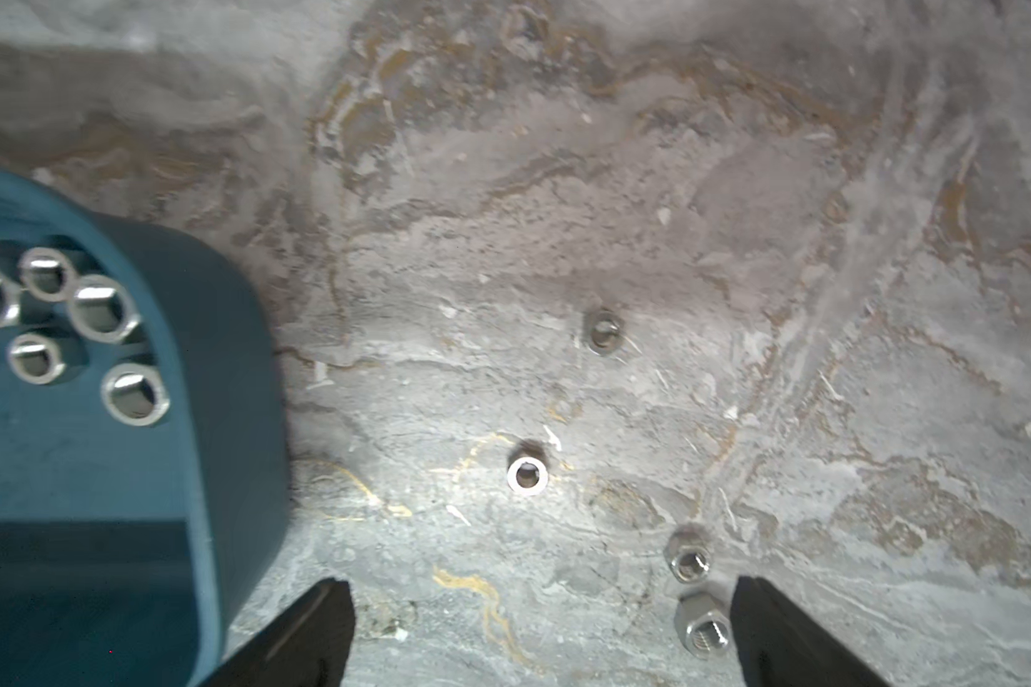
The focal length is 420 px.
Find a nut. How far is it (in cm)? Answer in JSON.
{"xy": [701, 617], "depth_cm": 19.2}
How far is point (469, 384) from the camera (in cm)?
17.7
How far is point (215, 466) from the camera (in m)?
0.120
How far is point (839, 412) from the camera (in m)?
0.189
